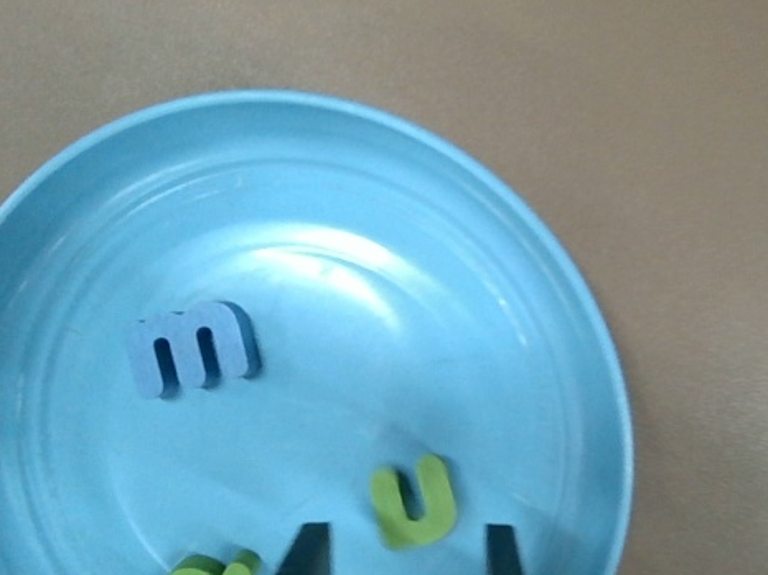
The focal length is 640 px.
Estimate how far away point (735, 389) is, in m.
0.187
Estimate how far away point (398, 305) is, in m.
0.185
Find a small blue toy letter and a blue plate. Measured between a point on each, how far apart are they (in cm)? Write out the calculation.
Small blue toy letter: at (203, 343), depth ~ 18.5 cm
Blue plate: at (427, 322), depth ~ 18.5 cm
Offset in the image plane ~ 6.5 cm
Depth offset = 18.5 - 18.5 = 0.0 cm
Total distance = sqrt(offset in the image plane**2 + depth offset**2) = sqrt(6.5**2 + 0.0**2) = 6.5 cm
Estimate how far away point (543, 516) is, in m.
0.184
